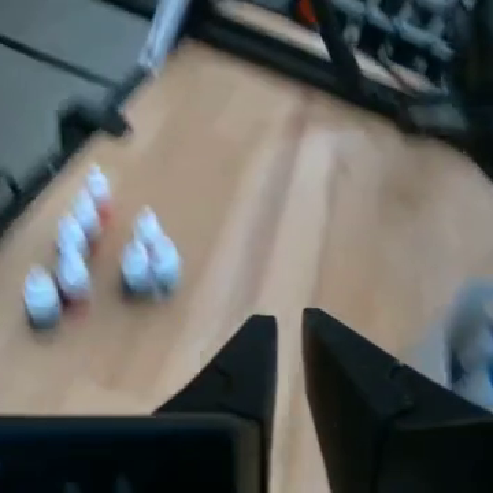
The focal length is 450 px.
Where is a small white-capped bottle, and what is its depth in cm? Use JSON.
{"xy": [41, 289], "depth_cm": 25.2}
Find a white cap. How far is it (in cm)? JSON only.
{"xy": [84, 204], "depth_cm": 29.3}
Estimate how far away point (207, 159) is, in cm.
43.2
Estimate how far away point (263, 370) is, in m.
0.072
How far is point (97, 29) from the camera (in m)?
2.155
